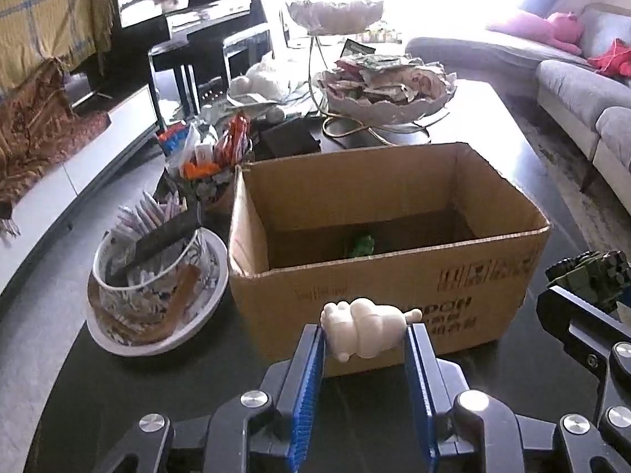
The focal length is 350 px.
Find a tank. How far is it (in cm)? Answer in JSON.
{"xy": [591, 277], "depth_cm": 11.9}
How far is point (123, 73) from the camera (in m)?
1.29
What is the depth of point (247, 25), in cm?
203.9
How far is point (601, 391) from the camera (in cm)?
7.4
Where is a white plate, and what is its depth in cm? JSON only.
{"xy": [213, 281], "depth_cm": 38.3}
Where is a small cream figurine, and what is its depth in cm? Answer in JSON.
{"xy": [364, 325], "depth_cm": 11.4}
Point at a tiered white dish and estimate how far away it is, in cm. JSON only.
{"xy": [386, 92], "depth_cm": 56.5}
